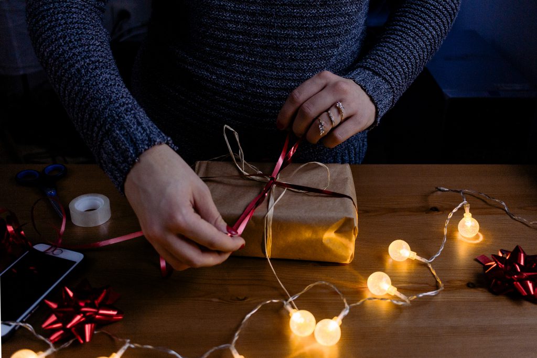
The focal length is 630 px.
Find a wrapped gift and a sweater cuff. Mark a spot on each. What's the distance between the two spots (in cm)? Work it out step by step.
Wrapped gift: pixel (292, 211), depth ≈ 80.8 cm
Sweater cuff: pixel (128, 147), depth ≈ 73.5 cm
Gap across the image ≈ 20.9 cm
Depth gap = 80.8 − 73.5 = 7.3 cm
Total distance = √(gap across the image² + depth gap²) = √(20.9² + 7.3²) = 22.1 cm
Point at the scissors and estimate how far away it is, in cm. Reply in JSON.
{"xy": [44, 182], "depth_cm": 96.5}
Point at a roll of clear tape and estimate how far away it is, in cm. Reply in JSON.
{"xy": [89, 209], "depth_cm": 92.0}
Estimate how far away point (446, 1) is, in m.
0.975
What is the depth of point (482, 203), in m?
0.946
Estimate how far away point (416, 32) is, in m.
0.963
